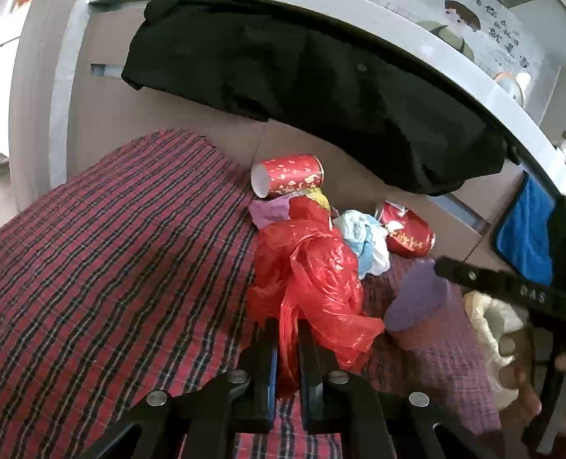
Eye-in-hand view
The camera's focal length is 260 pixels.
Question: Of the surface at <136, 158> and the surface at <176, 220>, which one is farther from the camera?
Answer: the surface at <136, 158>

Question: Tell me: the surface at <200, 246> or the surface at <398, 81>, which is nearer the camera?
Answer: the surface at <200, 246>

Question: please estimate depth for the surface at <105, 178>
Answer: 10.0 inches

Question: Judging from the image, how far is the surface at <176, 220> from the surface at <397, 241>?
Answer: 11.9 inches

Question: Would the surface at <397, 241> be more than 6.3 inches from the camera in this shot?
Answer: yes

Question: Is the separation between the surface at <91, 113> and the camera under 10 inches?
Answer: no

